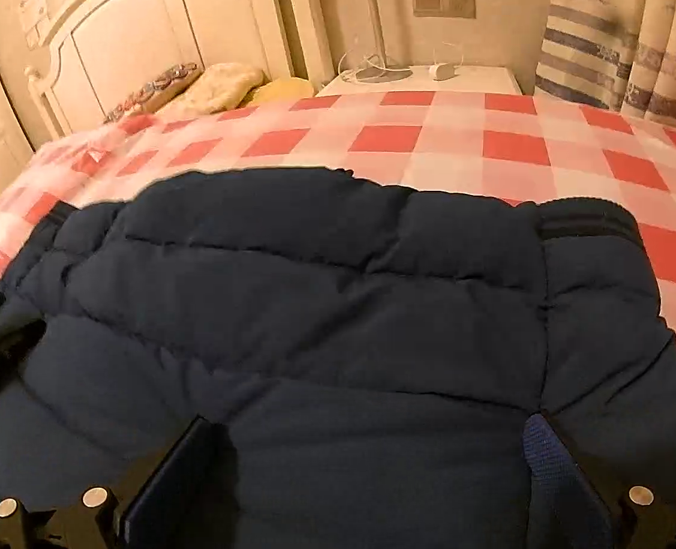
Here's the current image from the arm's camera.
range offset the spot at 529,83 behind the spot at 315,473: 79.5 centimetres
range offset the spot at 204,294 behind the spot at 584,461: 6.7 centimetres
range offset the spot at 290,278 behind the spot at 486,413: 3.7 centimetres
the spot at 315,473 → the spot at 529,83 length: 116.1 centimetres
camera range to the spot at 127,273: 15.2 centimetres
d(the spot at 486,413, the spot at 127,273): 15.7 centimetres
